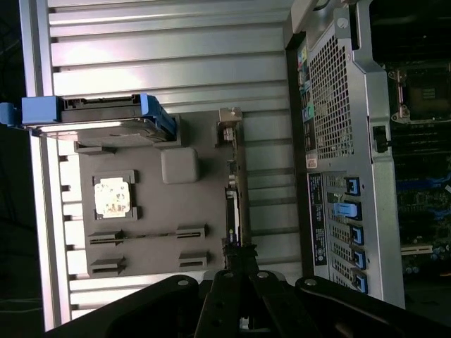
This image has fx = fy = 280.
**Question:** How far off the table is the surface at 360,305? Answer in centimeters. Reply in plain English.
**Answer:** It's 28.3 cm up.

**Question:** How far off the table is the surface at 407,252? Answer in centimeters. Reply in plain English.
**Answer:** Its height is 2.9 cm.

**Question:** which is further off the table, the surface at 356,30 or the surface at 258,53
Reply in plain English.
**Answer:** The surface at 356,30 is higher.

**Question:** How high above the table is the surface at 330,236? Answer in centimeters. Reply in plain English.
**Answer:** Its height is 2.5 cm.

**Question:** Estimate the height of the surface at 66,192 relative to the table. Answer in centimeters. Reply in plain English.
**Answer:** Its height is 0.0 cm.

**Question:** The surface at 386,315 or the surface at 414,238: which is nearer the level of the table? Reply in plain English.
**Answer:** It's the surface at 414,238.

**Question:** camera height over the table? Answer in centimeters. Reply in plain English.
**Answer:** The camera is at 37.0 cm.

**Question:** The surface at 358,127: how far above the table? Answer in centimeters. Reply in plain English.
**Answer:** Its height is 15.2 cm.

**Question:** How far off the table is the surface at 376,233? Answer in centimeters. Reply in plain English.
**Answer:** It's 16.5 cm up.

